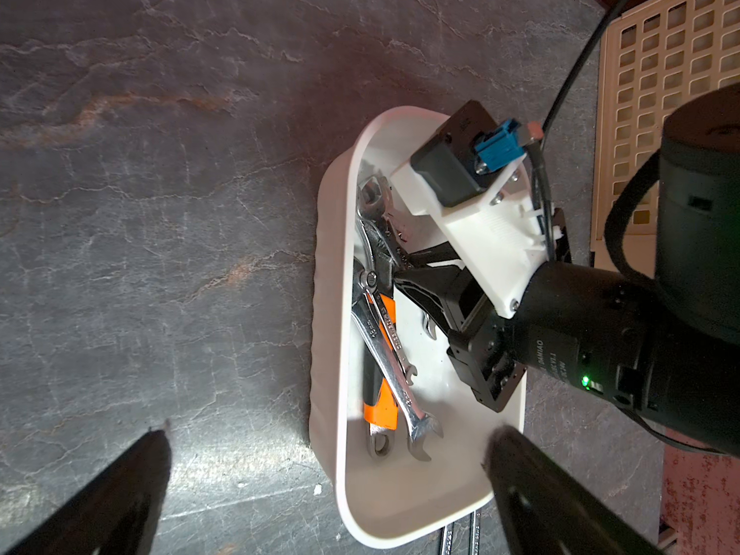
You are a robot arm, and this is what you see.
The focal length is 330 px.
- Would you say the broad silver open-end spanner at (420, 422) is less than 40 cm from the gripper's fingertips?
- yes
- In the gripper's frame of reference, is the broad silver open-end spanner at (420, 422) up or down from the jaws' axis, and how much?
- down by 13.8 cm
